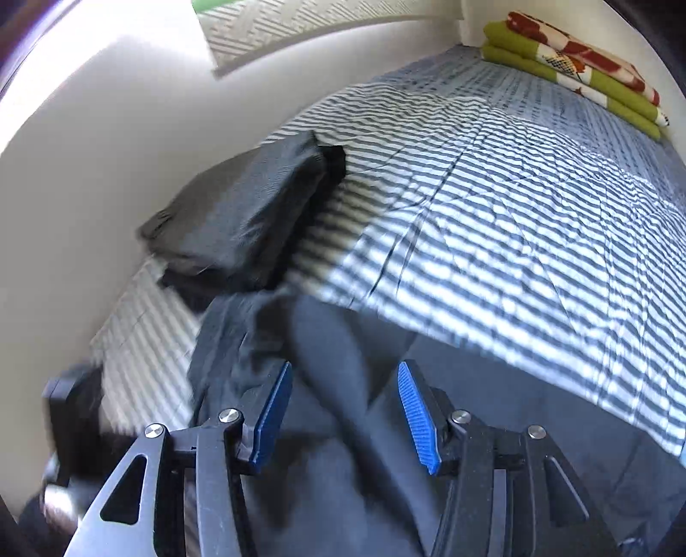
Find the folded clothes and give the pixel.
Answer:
(244, 214)

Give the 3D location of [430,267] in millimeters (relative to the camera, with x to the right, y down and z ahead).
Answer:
(92, -30, 270)

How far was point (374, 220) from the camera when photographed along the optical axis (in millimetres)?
317

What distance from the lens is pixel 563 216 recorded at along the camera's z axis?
254 mm

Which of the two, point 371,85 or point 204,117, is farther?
point 371,85

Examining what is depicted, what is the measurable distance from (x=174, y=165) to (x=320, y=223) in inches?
16.16

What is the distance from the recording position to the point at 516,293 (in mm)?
232

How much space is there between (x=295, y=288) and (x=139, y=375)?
309mm

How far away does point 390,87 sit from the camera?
0.55 m

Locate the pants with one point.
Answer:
(343, 385)

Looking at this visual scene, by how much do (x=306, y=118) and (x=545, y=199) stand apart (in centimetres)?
53.7

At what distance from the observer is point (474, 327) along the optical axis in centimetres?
23.0

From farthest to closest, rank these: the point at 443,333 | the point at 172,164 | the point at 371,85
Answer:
1. the point at 371,85
2. the point at 172,164
3. the point at 443,333

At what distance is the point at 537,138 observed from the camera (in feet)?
1.12

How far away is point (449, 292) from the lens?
0.25 metres

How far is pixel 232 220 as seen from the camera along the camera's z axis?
0.27m

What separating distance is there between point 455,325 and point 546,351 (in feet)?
0.33

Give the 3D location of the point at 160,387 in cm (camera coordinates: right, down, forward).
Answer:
(-26.6, 13.2, 29.9)

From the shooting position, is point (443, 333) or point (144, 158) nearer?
point (443, 333)

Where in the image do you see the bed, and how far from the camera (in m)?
[514, 214], 0.276 m
